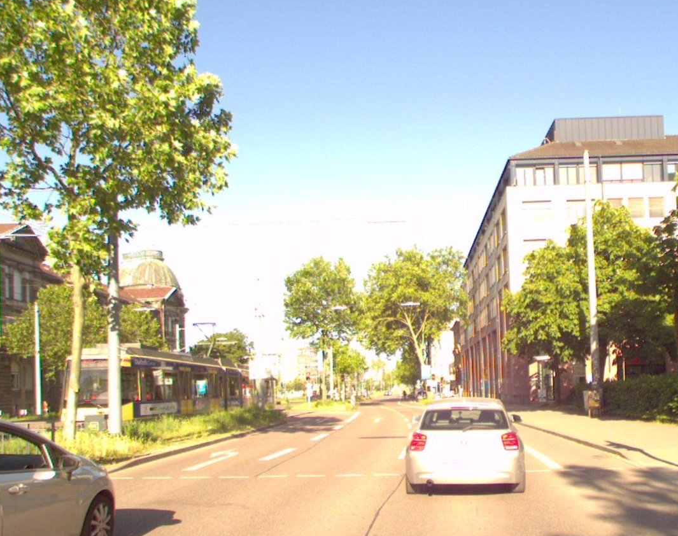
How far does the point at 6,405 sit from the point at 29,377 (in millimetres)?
5195

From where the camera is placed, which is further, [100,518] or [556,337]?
[556,337]

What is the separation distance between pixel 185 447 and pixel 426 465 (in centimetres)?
1165

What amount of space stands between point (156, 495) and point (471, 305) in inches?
2581

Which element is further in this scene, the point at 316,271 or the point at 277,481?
the point at 316,271

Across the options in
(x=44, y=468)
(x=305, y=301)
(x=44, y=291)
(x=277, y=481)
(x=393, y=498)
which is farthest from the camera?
(x=44, y=291)

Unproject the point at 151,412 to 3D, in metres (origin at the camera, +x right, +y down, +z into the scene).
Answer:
(-7.06, 5.65, 25.21)

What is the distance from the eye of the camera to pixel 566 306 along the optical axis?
28.1 meters

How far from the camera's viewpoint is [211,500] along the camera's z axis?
923 centimetres

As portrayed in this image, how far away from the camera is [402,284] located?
71217 mm

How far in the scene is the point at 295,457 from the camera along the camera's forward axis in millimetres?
15228

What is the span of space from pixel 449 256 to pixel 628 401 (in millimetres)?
53723

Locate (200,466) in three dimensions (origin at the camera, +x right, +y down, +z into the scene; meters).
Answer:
(-2.94, 4.33, 13.89)

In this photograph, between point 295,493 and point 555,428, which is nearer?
point 295,493

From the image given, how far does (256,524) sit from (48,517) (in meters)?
2.67

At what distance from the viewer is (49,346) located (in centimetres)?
6132

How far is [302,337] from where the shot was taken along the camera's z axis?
179ft

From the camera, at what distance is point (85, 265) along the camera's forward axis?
15.1 metres

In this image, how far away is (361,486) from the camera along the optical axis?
993 centimetres

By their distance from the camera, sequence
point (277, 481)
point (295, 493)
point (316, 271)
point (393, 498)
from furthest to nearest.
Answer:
point (316, 271), point (277, 481), point (295, 493), point (393, 498)

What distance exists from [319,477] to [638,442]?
333 inches

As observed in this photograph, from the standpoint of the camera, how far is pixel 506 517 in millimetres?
6994

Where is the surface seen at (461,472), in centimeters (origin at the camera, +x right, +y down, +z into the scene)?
(166, 268, 786)
